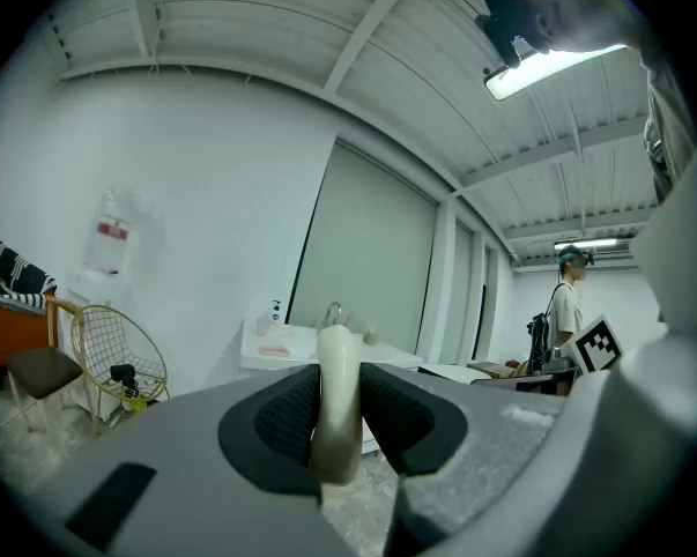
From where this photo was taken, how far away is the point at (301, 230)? approximately 119.1 cm
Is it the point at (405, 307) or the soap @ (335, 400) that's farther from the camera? the point at (405, 307)
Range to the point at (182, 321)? approximately 81.5 cm
